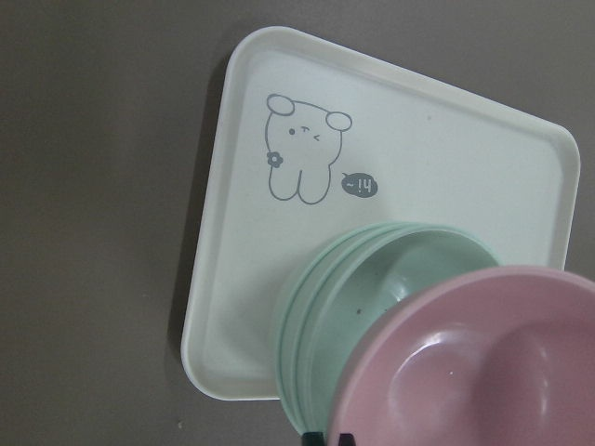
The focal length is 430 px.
### Checking: how far is pixel [72, 203] from my camera right now? Report lengths in centimetres. A rough figure will do. Just the number.
23

### Checking: how far is pixel [415, 179] from my camera right now? Report lengths in centimetres. A rough figure will do. Just the number.
31

### Checking: how far is pixel [424, 321] from my camera right now? Report lengths in centimetres. A rough figure will do. Just the number.
20

### Checking: how far is pixel [548, 416] from my camera right now? Report lengths in centimetres. A rough figure will do. Just the number.
21

### Checking: how far is pixel [191, 270] from my camera right now? Report lengths in centimetres. A rough figure will do. Just the number.
25

### Checking: how far is pixel [395, 73] from my camera right now? Report lengths in centimetres. A rough figure will do. Just the number.
29

### What's the straight distance from pixel [395, 73] over to pixel [191, 270]? Report lengths in centimetres. A rough figure will do. Just the number.
19

### Say how far pixel [98, 354] is from pixel [548, 416]. Report lengths in centimetres. A rough figure will do. Just the number.
23

